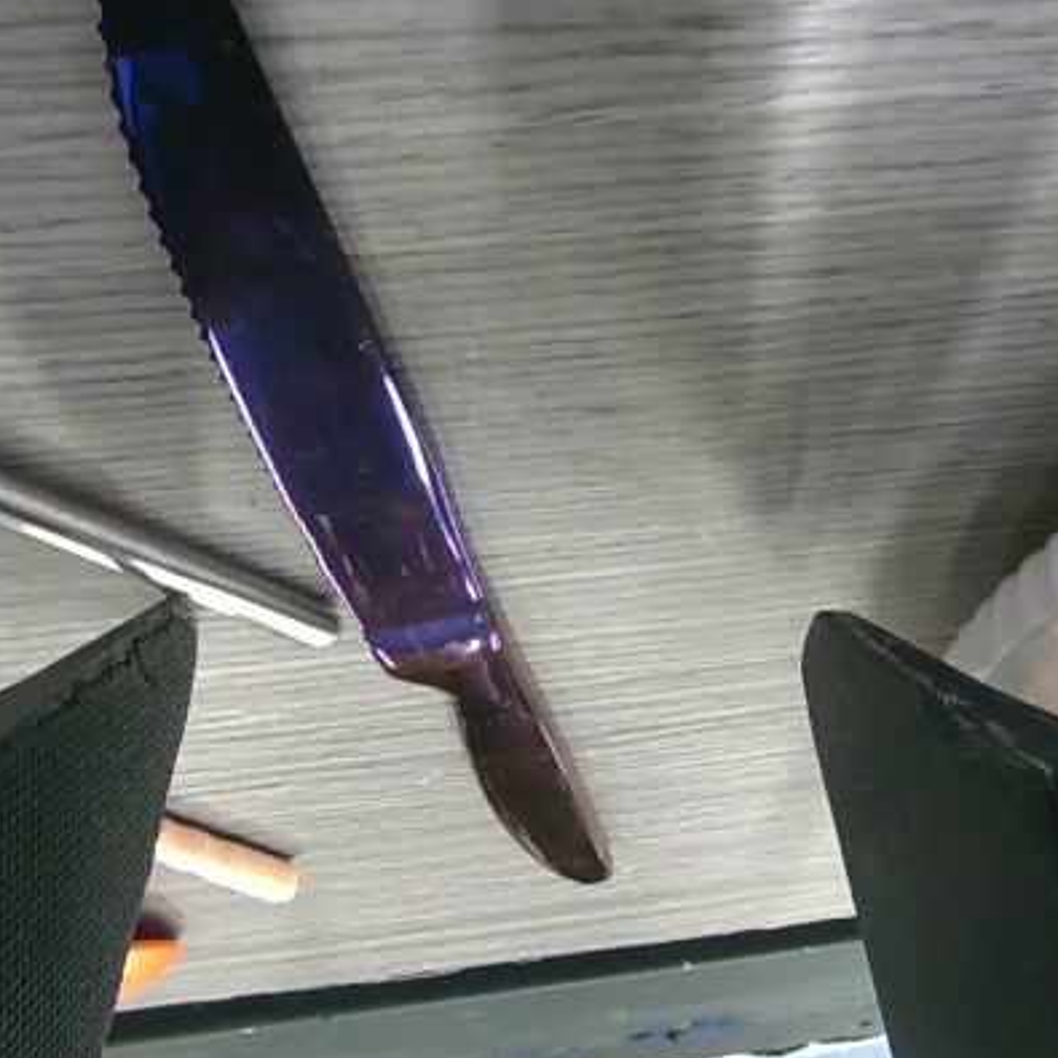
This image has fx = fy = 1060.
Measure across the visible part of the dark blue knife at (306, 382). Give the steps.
Physical size ~ 1.8 cm
Edge pixels: (243, 411), (385, 347)
Size in the image = sqrt((385 - 243)**2 + (411 - 347)**2) = 156 px
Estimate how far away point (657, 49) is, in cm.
9.6
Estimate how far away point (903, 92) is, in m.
0.102
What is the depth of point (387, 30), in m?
0.091
